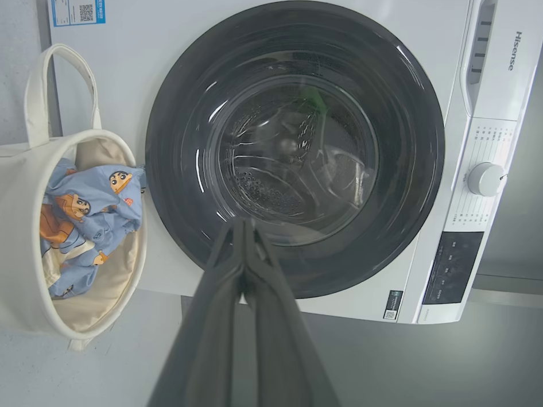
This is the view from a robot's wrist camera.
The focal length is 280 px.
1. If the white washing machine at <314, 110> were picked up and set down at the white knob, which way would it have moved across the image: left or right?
Right
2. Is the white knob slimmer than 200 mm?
Yes
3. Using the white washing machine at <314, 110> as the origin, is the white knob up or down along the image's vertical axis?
Down
